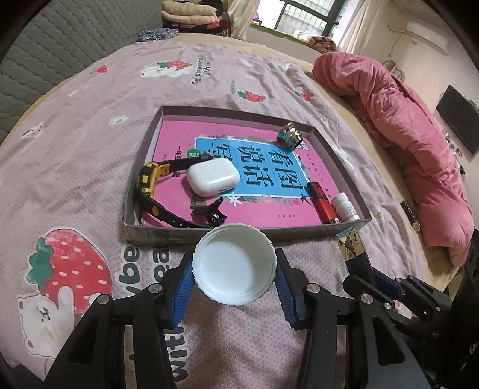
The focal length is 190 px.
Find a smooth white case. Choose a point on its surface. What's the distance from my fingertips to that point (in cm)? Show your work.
Where the fingertips would meet: at (236, 253), depth ≈ 13.1 cm
Smooth white case: at (215, 176), depth ≈ 20.4 cm
Forward = object depth - fingertip depth = 20.4 - 13.1 = 7.3 cm
Right of the fingertips ≈ -2.3 cm
Down from the fingertips ≈ -6.7 cm
Distance = √(forward² + right² + down²) = √(7.3² + (-2.3)² + (-6.7)²) = 10.2 cm
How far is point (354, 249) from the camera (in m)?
0.134
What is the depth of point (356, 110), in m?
0.680
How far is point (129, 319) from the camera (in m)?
0.061
